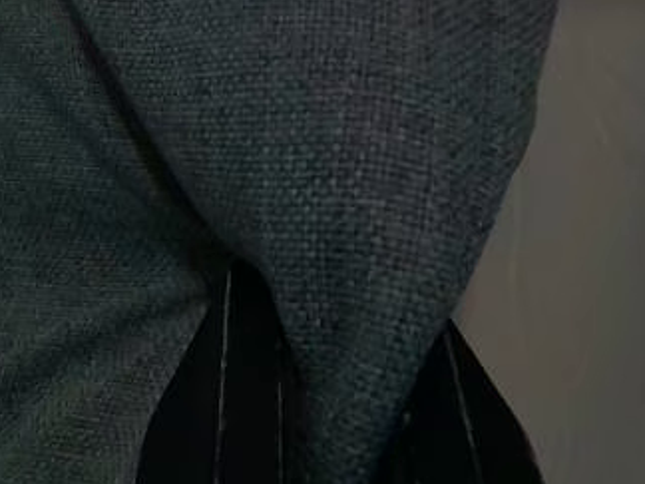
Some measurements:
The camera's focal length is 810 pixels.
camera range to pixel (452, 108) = 0.081 metres
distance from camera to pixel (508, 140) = 0.084 metres
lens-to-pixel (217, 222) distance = 0.090 metres
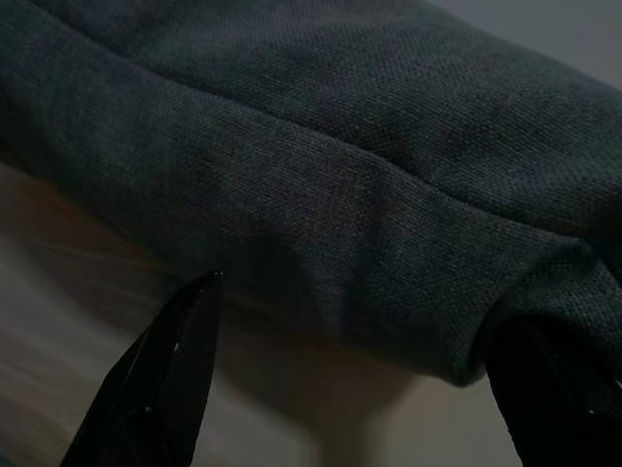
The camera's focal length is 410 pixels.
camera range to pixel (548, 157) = 0.082 metres
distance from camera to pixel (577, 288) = 0.080 metres
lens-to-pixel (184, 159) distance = 0.105 metres
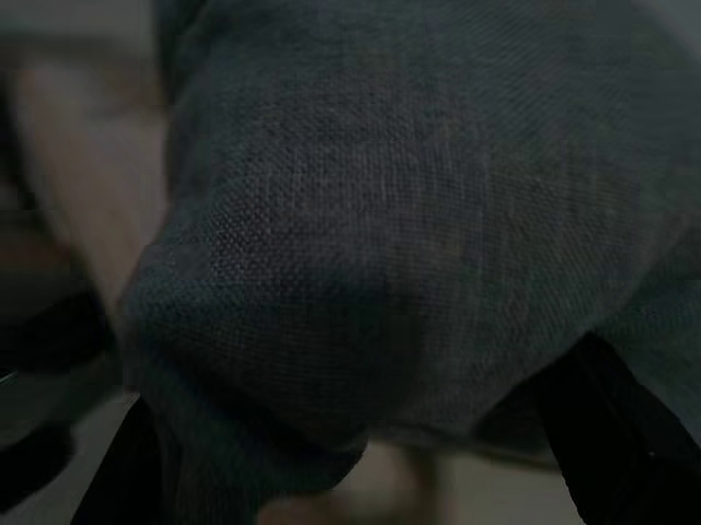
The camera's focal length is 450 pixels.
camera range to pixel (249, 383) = 0.060 metres
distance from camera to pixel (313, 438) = 0.068 metres
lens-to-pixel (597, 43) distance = 0.074 metres
